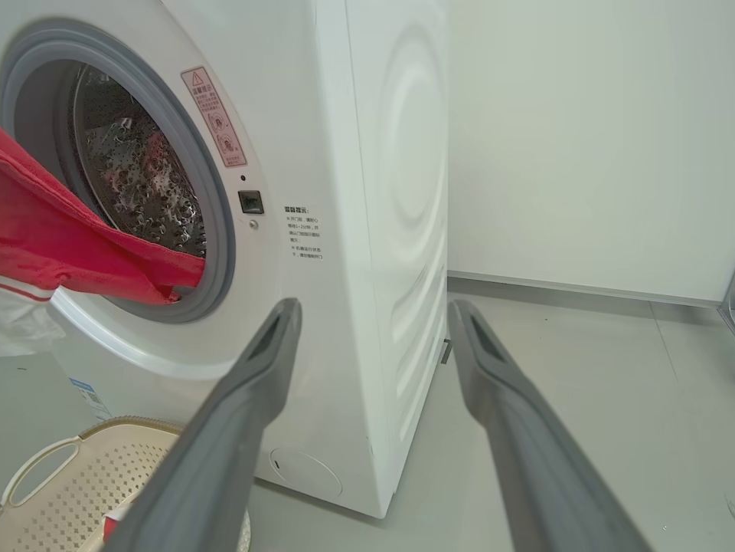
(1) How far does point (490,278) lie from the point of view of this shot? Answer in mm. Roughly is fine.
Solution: 948 mm
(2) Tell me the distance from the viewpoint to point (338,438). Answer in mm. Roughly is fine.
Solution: 426 mm
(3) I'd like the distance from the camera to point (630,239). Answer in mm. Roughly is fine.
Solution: 780 mm
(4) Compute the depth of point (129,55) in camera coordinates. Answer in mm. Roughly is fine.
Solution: 303 mm
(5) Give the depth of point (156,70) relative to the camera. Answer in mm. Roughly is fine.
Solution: 304 mm
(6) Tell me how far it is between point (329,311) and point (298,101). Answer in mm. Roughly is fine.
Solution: 166 mm
